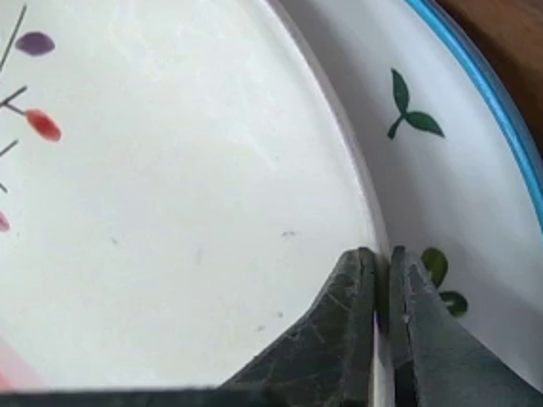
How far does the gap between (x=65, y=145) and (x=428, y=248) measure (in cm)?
10.2

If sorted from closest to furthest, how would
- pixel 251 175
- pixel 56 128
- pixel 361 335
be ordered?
pixel 361 335 → pixel 251 175 → pixel 56 128

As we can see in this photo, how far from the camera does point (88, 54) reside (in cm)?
19.1

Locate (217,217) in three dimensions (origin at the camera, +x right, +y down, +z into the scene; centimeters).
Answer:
(-1.2, 0.3, 17.9)

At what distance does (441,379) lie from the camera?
82 mm

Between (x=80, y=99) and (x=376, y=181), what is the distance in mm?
85

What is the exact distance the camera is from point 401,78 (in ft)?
0.510

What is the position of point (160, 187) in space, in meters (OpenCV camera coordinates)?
(-0.026, -0.004, 0.189)

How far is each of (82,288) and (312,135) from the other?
93mm

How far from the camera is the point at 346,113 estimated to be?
153 millimetres

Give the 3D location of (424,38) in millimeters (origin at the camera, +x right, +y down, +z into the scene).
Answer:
(32, -35, 154)

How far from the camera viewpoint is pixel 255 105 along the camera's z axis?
0.163 meters

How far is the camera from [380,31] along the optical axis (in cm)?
15.7

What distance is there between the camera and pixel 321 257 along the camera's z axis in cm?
16.1

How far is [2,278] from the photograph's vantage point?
0.233 m

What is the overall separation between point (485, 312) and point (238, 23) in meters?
0.081

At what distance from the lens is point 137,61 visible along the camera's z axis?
0.598 ft

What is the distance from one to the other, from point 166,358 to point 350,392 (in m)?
0.128

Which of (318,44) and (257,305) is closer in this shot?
(318,44)

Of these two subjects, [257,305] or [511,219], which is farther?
[257,305]

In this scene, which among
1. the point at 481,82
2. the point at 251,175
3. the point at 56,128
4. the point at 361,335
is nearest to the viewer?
the point at 361,335

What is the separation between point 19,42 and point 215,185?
0.069 meters

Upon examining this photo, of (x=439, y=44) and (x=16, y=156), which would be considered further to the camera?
(x=16, y=156)
